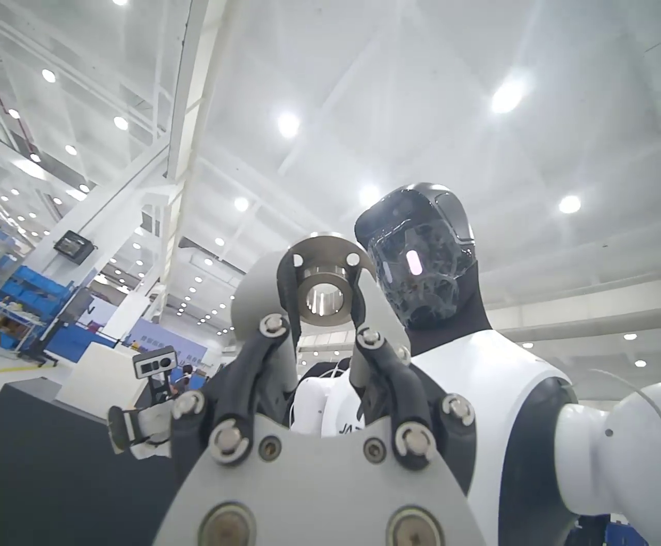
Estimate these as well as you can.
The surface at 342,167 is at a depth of 3.75 metres.
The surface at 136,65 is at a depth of 3.12 metres.
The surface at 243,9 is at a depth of 2.55 metres.
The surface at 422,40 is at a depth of 2.42 metres.
